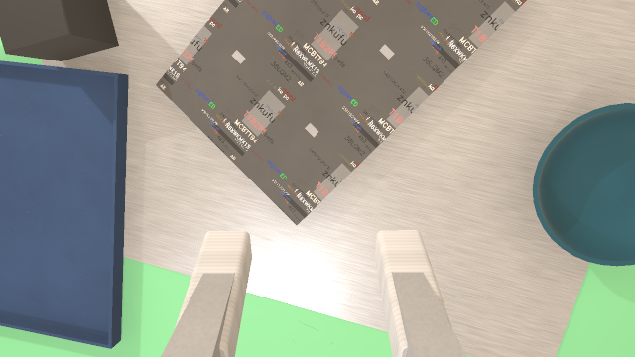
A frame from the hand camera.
(1) Please identify which of point 148,97 and the cube at pixel 56,28 is nearest the camera. Tell me briefly.
Solution: The cube at pixel 56,28 is nearer the lens.
(2) Please identify which of point 167,215 and the bowl at pixel 590,186 is nearest the camera. Tell me briefly.
Solution: The bowl at pixel 590,186 is nearer the lens.
(3) Please identify which of point 17,246 and the book at pixel 319,81 is nearest the camera. Tell me briefly.
Solution: The book at pixel 319,81 is nearer the lens.
(4) Give the depth of point 557,261 relative to the camera. Tell me briefly.
Solution: Somewhere near 0.280 m.
(5) Check whether the distance from the camera to point 338,308 is below 0.75 m. (Y/N)
Solution: Y
(6) depth of point 305,65
Tell me briefly.
Solution: It's roughly 0.276 m from the lens.
(7) What's the z-distance of point 265,84 from the camera? Tell me briefly.
Solution: Roughly 0.282 m from the viewpoint.
(8) What is the Euclidean distance between point 557,261 and the cube at pixel 56,28? Tell me briefly.
Solution: Approximately 0.347 m.
